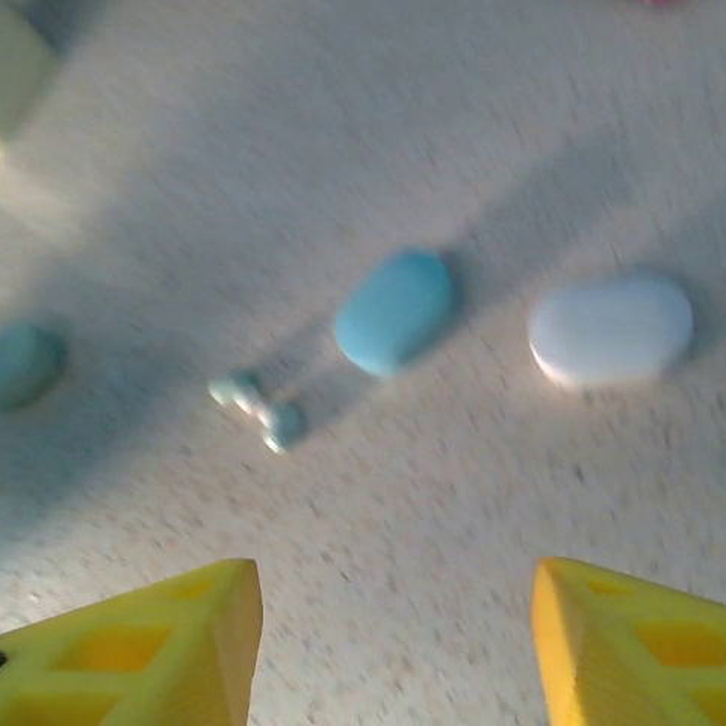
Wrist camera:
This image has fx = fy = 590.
(1) If the gripper pulled the light-blue earbud at (x=256, y=410) sideways toward itself, which way would the light-blue earbud at (x=256, y=410) slide, right or left, from the camera's view?
Solution: right
(2) Which side of the gripper, right or left, faces away from the light-blue earbud at (x=256, y=410) in the camera image?
Solution: right
